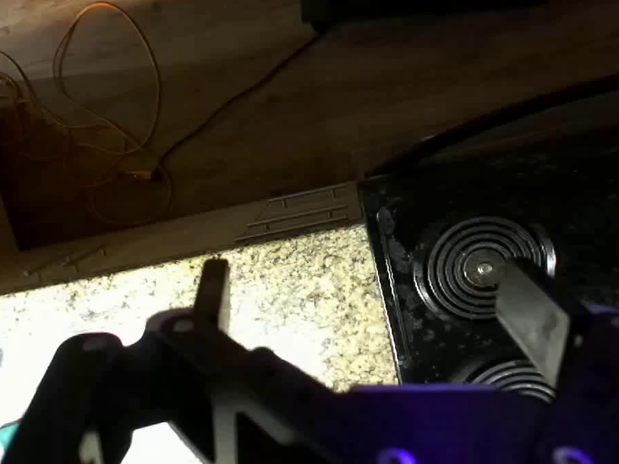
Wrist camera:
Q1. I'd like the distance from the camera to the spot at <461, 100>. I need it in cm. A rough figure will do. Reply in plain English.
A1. The z-distance from the camera to the spot at <461, 100> is 158 centimeters.

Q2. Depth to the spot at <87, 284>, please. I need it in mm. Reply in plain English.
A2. The z-distance from the camera to the spot at <87, 284> is 812 millimeters.

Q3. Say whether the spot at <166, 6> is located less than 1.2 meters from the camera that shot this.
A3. No

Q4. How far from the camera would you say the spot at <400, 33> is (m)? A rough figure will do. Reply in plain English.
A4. From where the picture was taken, the spot at <400, 33> is about 1.54 meters away.

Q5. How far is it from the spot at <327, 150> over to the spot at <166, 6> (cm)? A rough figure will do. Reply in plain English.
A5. The vector from the spot at <327, 150> to the spot at <166, 6> has a length of 68 centimeters.

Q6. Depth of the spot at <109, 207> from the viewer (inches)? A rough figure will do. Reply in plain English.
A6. The depth of the spot at <109, 207> is 67 inches.

